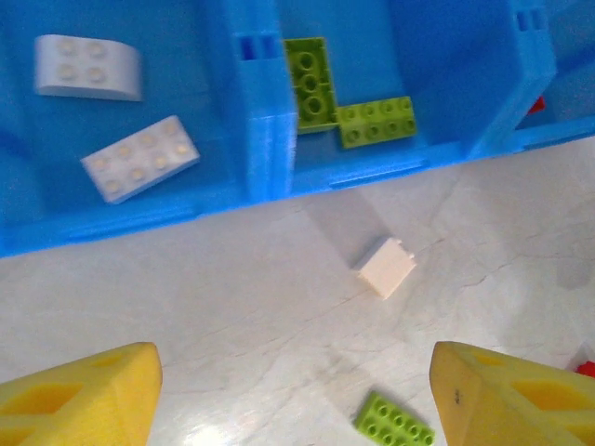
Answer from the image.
With the camera unmoved, the horizontal direction the small lime green studded plate near x=394, y=422 must move in to be centred is left.
The vertical direction in the picture that takes the small cream brick near x=385, y=268 to the small lime green studded plate near x=394, y=422 is down.
